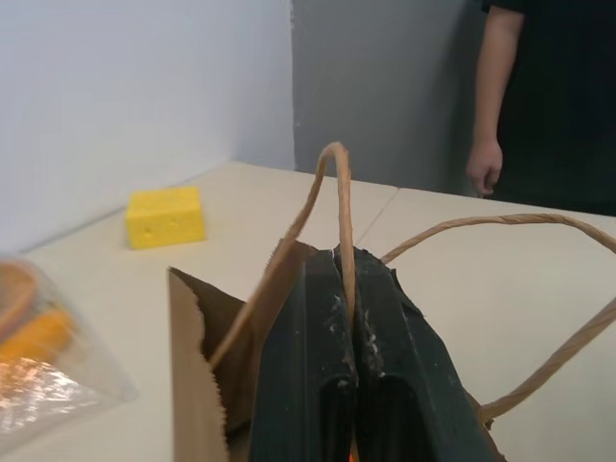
Compare the depth of the surface at (371, 216) and the surface at (270, 347). Which is farther? Answer: The surface at (371, 216)
Can you measure the surface at (270, 347) to the surface at (390, 325)? Report lengths in cm. Answer: About 2.0 cm
Does the surface at (344, 295) fall at a range of less than 10 cm from the camera? Answer yes or no. Answer: Yes
If I drew a straight line from the surface at (344, 295) to the surface at (486, 68), how long would it be? Report lengths in cm. Answer: About 94.1 cm
Who's closer to the camera, the surface at (486, 68) or the surface at (390, 325)? Answer: The surface at (390, 325)
Estimate the distance from the camera to the surface at (31, 397). Report lengths in cm. Answer: About 29.6 cm
Is the surface at (279, 326) nearer than 3 cm to the camera or not? Answer yes or no. Answer: No
